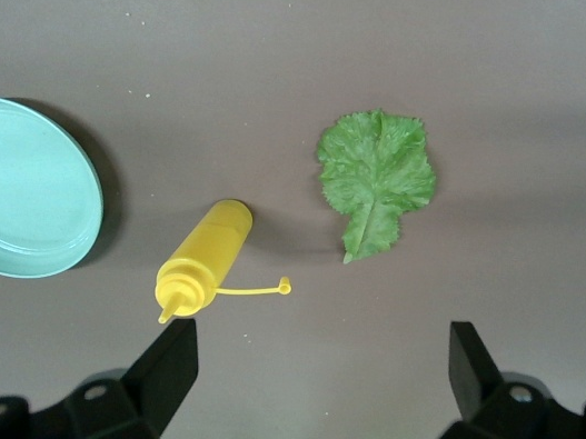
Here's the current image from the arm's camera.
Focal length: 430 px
Suppose the yellow squeeze bottle @ (189, 278) is pushed on its left side, camera view. Does it slide toward the leaf?

yes

If a gripper meant to grasp the rightmost of the leaf or the yellow squeeze bottle @ (189, 278) in the image slipped onto the other one, which did it end up grasping?

the yellow squeeze bottle

